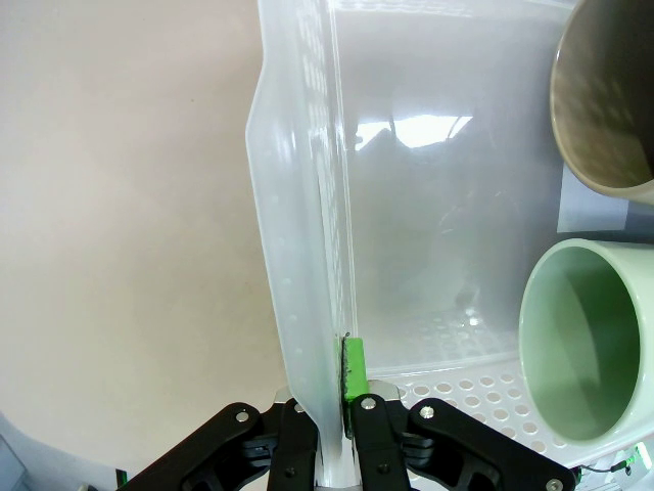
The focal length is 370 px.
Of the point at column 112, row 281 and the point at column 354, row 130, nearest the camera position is the point at column 354, row 130.
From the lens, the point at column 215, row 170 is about 6.7 inches away.
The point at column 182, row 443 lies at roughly 3.4 inches from the camera.
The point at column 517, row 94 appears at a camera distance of 5.6 inches.
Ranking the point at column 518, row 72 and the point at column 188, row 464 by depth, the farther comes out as the point at column 518, row 72.
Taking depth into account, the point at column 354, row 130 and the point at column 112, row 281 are 6.6 inches apart.
